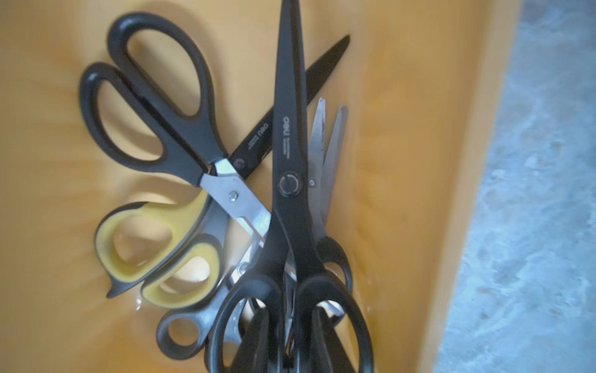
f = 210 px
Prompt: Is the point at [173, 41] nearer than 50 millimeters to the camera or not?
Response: no

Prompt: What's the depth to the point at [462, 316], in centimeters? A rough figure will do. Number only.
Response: 13

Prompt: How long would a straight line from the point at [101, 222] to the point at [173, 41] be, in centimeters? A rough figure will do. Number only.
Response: 10

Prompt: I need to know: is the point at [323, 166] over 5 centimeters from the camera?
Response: yes

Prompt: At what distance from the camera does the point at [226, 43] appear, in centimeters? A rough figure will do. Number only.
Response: 11

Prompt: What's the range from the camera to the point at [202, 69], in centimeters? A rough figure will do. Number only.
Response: 10

